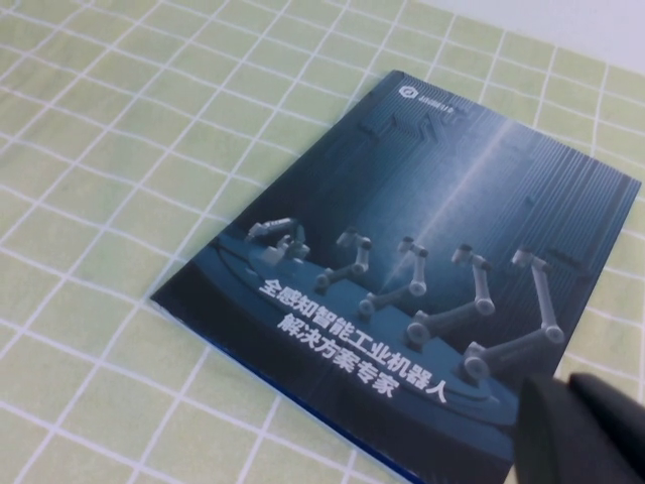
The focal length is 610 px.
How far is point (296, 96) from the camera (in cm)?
49.8
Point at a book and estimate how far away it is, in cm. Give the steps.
Pixel: (413, 271)
Edge pixels: (253, 200), (564, 349)
Size in pixels = √((564 − 253)² + (349 − 200)²) = 345 px
Real size ≈ 22.7 cm
Distance from the camera = focal length × real size ÷ size in pixels = 610 × 22.7 ÷ 345 = 40.1 cm
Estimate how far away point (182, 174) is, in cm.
43.2
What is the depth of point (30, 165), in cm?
41.5
